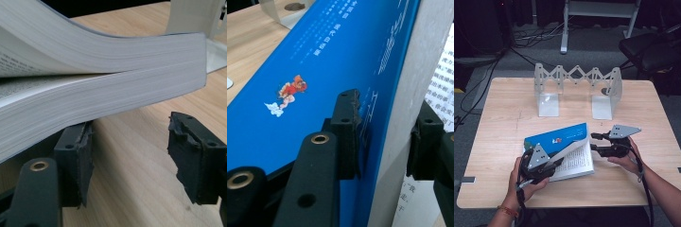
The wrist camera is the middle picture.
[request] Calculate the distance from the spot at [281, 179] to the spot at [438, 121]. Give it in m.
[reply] 0.061 m
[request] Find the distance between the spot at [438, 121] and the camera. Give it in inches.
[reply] 3.0 in
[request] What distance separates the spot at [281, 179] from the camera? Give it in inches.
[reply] 2.8 in
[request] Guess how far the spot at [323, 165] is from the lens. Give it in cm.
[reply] 6.4 cm
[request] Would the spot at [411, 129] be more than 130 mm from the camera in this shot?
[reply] no
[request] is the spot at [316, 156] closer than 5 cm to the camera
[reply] no
